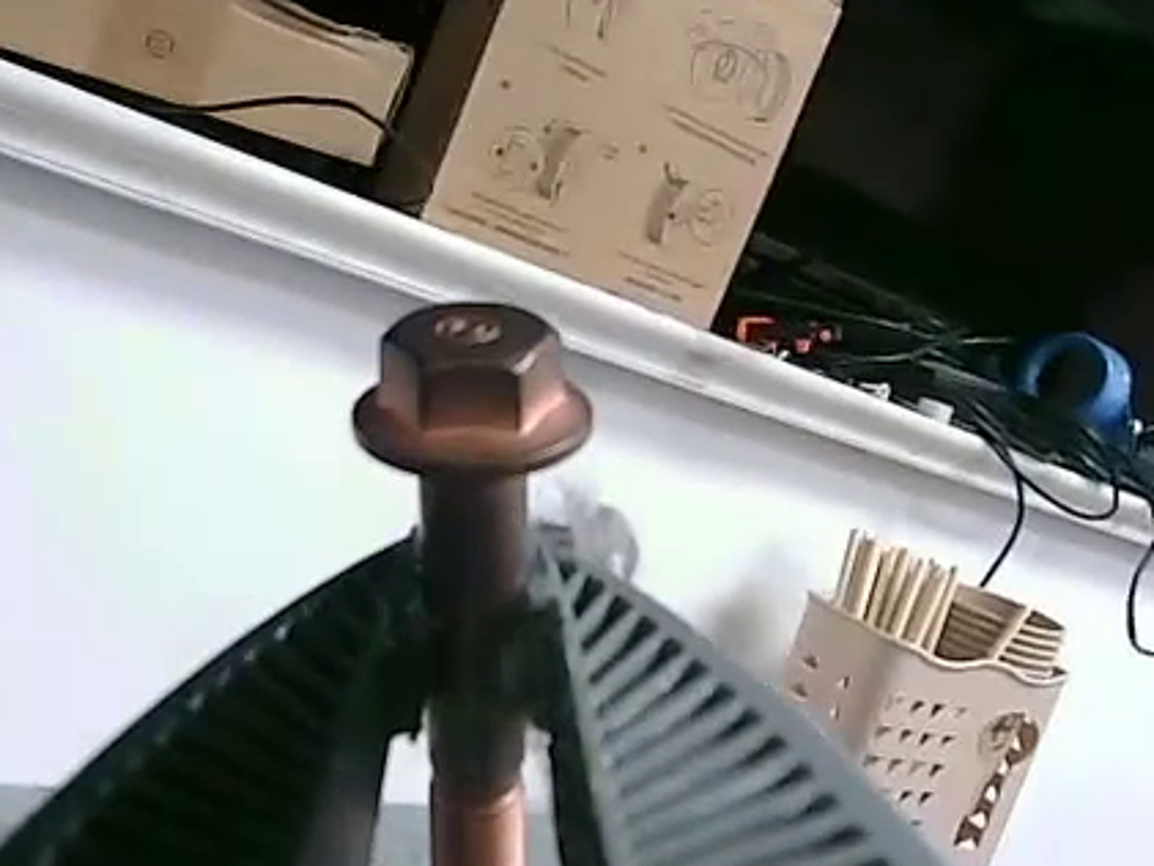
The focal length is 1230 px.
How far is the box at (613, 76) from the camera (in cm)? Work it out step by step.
True size: about 18.2 cm
Edges: (445, 9), (786, 145)
Size in pixels = sqrt((786 - 445)^2 + (145 - 9)^2) = 367 px
Depth = focal length * true size / size in pixels = 1230 * 18.2 / 367 = 61.0 cm
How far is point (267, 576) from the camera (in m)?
0.526
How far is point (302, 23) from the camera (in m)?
0.466
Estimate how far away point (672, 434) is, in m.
0.615
